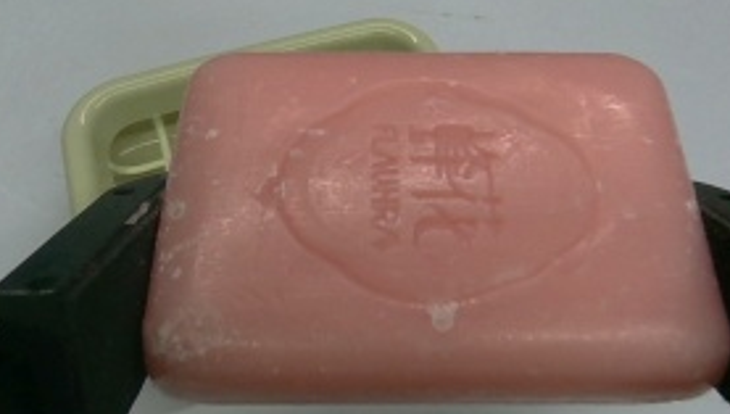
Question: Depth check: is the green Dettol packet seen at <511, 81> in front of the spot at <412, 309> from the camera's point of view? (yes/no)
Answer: There isn't a green Dettol packet in this view.

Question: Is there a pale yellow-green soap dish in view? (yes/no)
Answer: Yes

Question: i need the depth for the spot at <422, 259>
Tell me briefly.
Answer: Approximately 2.9 in.

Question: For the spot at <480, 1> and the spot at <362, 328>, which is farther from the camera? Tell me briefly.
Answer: The spot at <480, 1> is the farther one.

